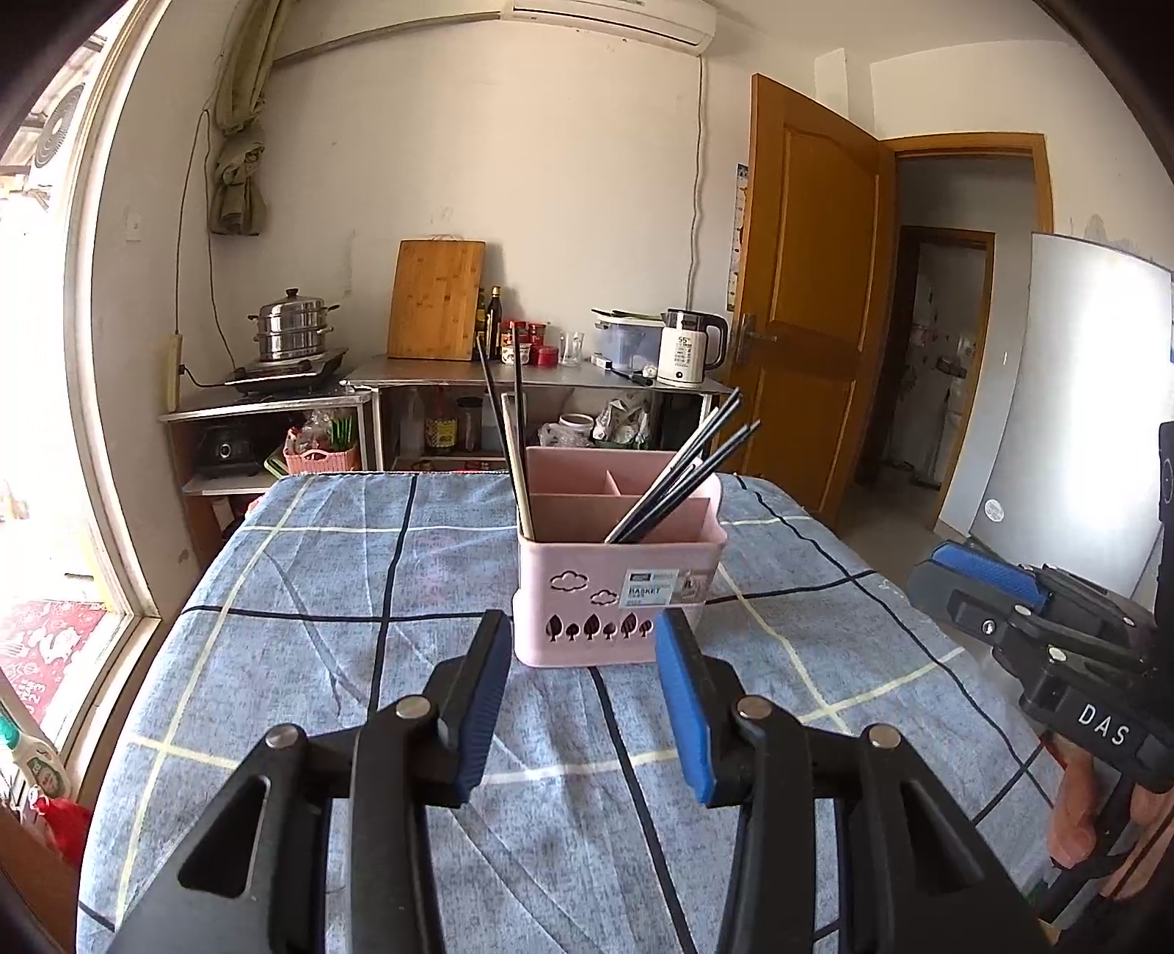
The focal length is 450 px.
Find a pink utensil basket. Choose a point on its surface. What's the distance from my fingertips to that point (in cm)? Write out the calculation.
Where the fingertips would meet: pixel (579, 622), depth ≈ 13.1 cm
Pink utensil basket: pixel (588, 601), depth ≈ 30.7 cm
Forward = object depth - fingertip depth = 30.7 - 13.1 = 17.6 cm
Right of the fingertips ≈ 0.6 cm
Down from the fingertips ≈ 3.2 cm
Distance = sqrt(forward^2 + right^2 + down^2) = sqrt(17.6^2 + 0.6^2 + 3.2^2) = 17.9 cm
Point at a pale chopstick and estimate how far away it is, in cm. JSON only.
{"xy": [719, 415], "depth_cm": 25.1}
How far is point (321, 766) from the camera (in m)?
0.065
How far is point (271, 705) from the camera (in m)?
0.238
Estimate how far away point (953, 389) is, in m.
2.812
